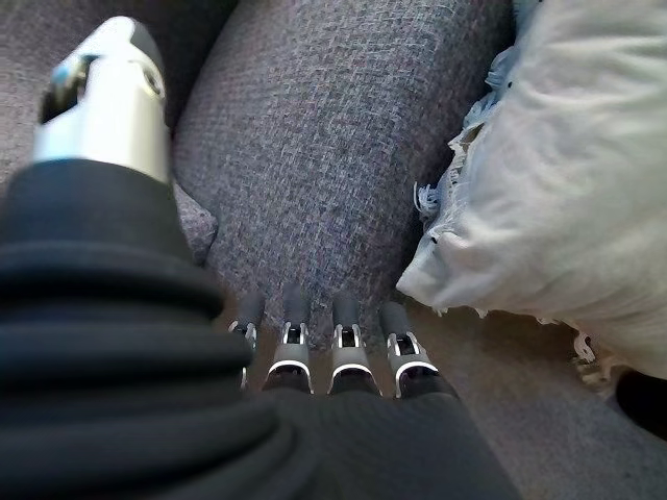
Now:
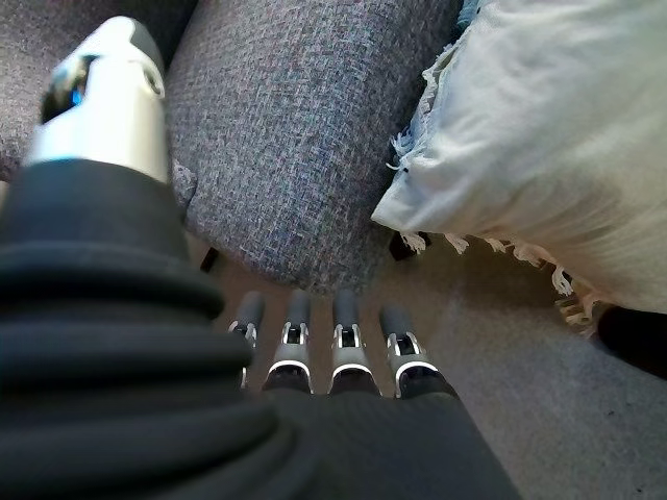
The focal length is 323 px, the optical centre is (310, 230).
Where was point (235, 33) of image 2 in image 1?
[259, 81]
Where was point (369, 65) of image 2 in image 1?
[397, 139]
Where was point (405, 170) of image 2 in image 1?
[433, 240]
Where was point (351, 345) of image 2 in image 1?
on the gripper
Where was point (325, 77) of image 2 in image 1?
[352, 148]
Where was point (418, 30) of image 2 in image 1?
[445, 100]
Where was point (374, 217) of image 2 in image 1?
[399, 287]
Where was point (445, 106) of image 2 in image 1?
[475, 183]
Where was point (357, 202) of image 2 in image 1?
[379, 267]
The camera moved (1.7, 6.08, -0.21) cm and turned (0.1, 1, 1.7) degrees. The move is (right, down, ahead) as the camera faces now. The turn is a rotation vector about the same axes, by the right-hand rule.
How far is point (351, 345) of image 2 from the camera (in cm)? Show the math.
Match in image 1: it moves with the camera, so can't triangulate
Depth by eye ~ 12.8 cm
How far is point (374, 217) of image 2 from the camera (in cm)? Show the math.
Match in image 1: (399, 287)
Lens distortion: small
With the camera's turn undone = (399, 287) rotated by (-0.1, -1, -1.7) degrees = (395, 285)
Disparity in y = 285 - 217 = 68 px
Pixels from centre = 285 - 230 = 55 px
Depth = (focal length * move down - pixels from centre * move ahead) / disparity = (323 * 6.08 - 55 * (-0.21)) / 68 = (1963.84 - (-11.55)) / 68 = 1975.39 / 68 = 29.0 cm
